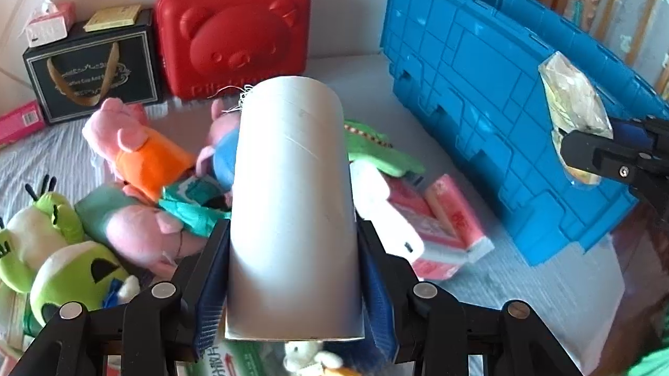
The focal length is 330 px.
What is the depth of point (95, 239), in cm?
34.7
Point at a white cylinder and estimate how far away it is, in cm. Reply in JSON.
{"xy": [294, 271], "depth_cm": 8.6}
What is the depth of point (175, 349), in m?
0.061
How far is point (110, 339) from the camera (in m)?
0.060
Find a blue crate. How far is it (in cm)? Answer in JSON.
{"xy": [466, 48], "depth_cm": 43.7}
